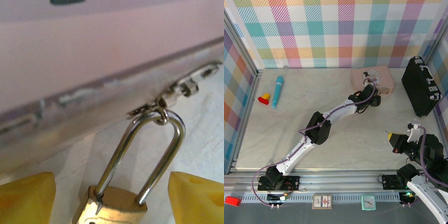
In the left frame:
fingertip distance (the padlock at (112, 207)) (centimeters) = 1.4
